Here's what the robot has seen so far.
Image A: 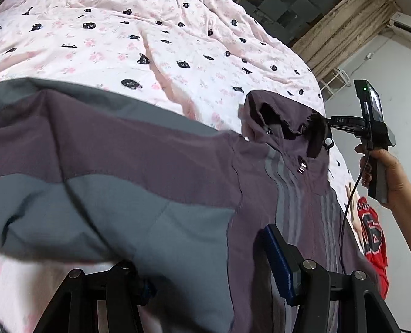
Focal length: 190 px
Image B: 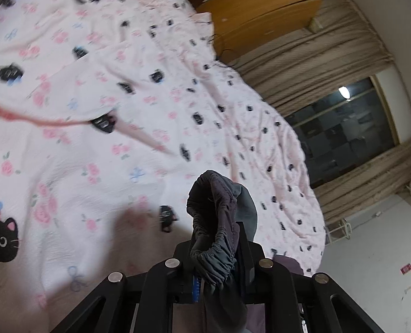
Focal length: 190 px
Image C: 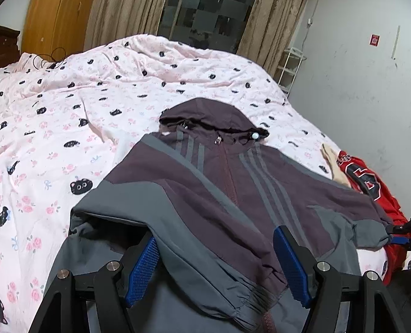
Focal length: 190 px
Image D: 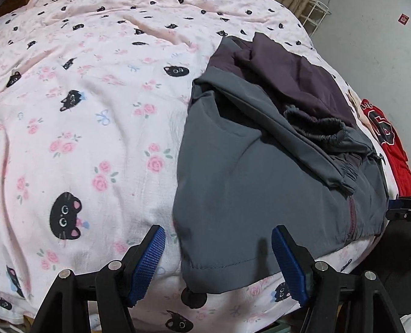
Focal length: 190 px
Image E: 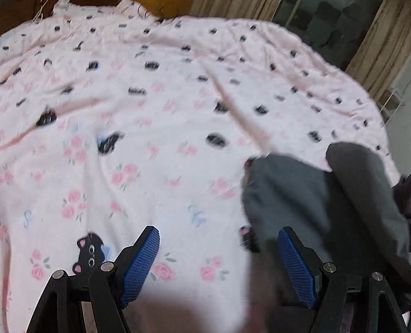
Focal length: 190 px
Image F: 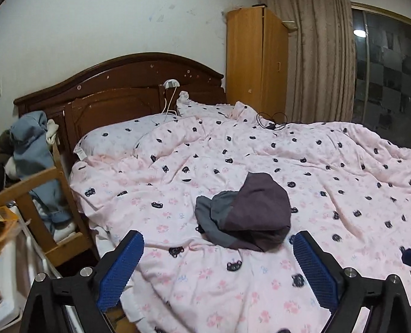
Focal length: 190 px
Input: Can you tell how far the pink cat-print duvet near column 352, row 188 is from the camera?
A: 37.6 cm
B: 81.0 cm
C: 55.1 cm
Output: C
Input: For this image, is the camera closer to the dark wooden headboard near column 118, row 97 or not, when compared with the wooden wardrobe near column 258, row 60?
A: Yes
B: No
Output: A
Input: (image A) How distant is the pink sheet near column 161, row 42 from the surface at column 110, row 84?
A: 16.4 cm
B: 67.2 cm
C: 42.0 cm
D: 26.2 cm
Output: D
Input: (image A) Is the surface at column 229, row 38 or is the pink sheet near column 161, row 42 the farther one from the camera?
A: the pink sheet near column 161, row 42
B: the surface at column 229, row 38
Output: B
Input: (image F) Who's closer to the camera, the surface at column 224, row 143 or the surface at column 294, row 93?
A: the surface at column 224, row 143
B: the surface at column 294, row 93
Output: A
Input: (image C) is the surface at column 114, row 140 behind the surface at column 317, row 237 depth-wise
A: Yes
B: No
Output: A
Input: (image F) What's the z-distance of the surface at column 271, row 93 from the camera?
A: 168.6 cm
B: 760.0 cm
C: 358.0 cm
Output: A
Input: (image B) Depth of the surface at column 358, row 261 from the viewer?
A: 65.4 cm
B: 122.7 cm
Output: B
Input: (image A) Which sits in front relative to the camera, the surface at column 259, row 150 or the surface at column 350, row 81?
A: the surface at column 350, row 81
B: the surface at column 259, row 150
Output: B
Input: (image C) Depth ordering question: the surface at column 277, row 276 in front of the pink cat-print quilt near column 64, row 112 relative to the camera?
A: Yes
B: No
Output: A
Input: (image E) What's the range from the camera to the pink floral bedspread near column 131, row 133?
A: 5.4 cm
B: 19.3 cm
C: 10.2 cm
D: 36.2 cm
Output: B
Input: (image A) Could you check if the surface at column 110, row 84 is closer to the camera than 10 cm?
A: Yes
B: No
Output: B
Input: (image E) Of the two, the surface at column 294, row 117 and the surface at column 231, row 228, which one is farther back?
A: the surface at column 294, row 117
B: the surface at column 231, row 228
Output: A
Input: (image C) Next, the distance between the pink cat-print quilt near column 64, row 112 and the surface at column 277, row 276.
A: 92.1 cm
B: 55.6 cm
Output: B
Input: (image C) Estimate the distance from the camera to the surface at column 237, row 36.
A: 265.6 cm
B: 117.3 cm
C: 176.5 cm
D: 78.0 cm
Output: C
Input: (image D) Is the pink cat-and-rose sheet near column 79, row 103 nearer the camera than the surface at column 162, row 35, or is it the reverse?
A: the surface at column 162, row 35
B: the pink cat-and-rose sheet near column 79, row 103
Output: B
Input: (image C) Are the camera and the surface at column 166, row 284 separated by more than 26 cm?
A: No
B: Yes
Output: A
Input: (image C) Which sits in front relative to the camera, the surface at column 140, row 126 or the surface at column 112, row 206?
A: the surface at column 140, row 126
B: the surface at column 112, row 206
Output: B
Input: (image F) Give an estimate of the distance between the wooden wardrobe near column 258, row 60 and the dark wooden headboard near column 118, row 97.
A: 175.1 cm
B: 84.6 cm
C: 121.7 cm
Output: C
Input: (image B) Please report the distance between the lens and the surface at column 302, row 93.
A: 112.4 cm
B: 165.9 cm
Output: B
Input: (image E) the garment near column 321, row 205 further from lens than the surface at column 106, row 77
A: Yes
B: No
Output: B
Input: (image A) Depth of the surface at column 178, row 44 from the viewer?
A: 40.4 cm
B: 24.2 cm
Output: A
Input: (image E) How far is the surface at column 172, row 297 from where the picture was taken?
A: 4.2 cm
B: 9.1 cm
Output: B
